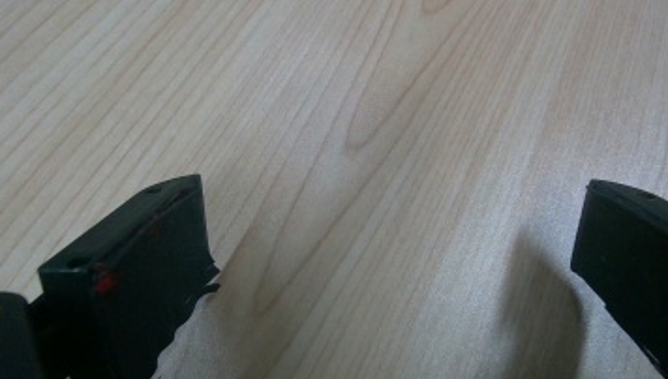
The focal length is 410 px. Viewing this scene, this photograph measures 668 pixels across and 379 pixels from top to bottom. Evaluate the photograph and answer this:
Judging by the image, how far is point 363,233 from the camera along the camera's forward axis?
10.6 cm

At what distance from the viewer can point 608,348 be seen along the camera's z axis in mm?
91

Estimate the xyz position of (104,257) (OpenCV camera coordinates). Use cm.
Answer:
(-3.3, 1.0, 6.0)

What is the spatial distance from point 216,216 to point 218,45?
0.198 feet

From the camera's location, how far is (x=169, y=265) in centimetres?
7.6

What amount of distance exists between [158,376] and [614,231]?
0.336ft

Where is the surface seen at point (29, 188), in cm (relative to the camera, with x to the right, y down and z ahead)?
(-8.5, 0.0, 11.8)

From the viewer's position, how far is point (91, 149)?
0.400ft

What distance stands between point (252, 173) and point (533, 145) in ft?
0.264

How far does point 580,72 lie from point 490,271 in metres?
0.073

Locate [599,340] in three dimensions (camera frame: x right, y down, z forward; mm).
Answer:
(62, 35, 92)

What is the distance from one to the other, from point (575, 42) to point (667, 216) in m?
0.083

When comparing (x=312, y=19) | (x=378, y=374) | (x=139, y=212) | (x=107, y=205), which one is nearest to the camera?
(x=139, y=212)

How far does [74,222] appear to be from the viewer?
0.112 m

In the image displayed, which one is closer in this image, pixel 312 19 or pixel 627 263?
pixel 627 263

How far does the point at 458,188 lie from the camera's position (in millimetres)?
110

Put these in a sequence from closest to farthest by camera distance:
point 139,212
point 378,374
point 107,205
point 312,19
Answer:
point 139,212 → point 378,374 → point 107,205 → point 312,19

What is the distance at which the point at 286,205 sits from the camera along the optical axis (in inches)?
4.35

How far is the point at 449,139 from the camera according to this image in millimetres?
116

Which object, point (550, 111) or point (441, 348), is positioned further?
point (550, 111)

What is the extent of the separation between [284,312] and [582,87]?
110 mm

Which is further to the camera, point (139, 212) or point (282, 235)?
point (282, 235)

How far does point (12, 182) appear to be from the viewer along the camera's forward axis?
0.119m
